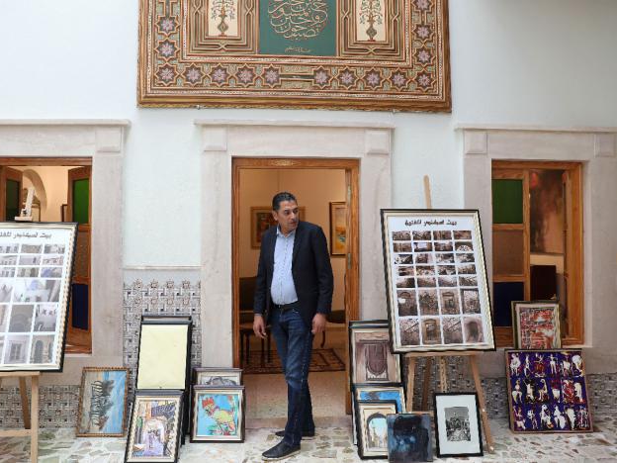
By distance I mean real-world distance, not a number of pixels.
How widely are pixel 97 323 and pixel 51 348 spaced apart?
66cm

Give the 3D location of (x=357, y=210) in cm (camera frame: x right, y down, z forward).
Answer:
(41, -18, 426)

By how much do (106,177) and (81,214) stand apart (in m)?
0.51

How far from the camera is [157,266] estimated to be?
4095 millimetres

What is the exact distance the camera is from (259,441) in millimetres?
3829

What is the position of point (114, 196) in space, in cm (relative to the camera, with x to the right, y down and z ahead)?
(-157, -28, 406)

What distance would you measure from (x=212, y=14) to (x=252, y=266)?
163 inches

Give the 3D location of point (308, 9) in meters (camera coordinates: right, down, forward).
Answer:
(-0.01, -1.86, 4.25)

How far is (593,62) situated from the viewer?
14.7ft

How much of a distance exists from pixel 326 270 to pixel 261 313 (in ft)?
2.07

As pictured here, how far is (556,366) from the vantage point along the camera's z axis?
4166 mm

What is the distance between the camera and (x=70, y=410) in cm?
400

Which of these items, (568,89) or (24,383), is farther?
(568,89)

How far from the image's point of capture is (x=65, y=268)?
3584 mm

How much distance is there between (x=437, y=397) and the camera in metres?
3.68

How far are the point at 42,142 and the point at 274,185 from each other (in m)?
4.17

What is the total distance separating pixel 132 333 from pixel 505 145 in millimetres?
3480

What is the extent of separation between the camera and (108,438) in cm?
382

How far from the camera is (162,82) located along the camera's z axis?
411 cm
